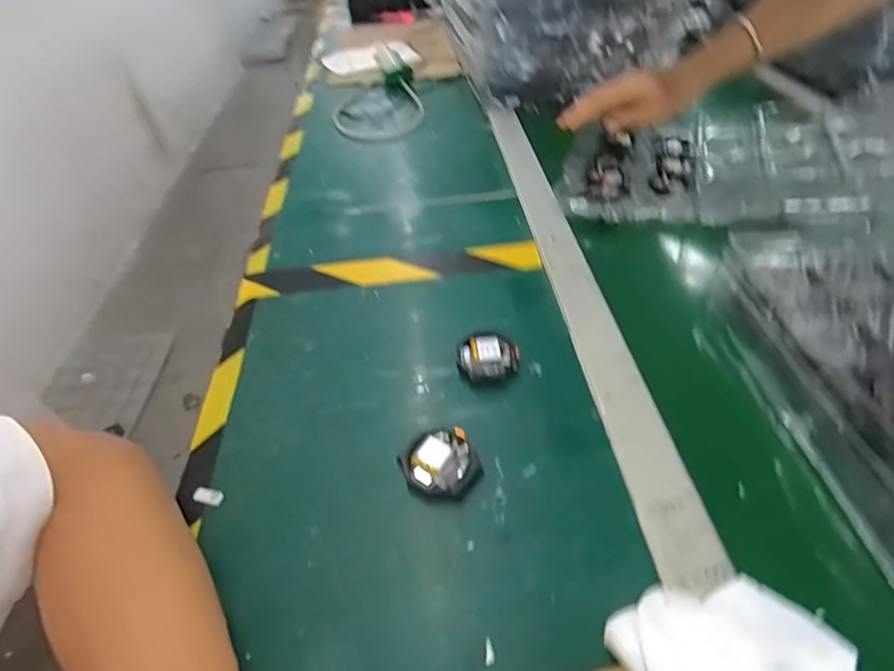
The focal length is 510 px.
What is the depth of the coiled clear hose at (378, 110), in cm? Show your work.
Edge pixels: (334, 124), (412, 77)
Physical size ≈ 14.5 cm
Size in the image = sqrt((412 - 334)^2 + (124 - 77)^2) = 91 px
Distance = focal length * physical size / size in the image = 510 * 14.5 / 91 = 81.3 cm
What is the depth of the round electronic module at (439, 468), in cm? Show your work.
Edge pixels: (398, 463), (481, 463)
Physical size ≈ 5.6 cm
Size in the image = 481 - 398 = 83 px
Distance = focal length * physical size / size in the image = 510 * 5.6 / 83 = 34.4 cm
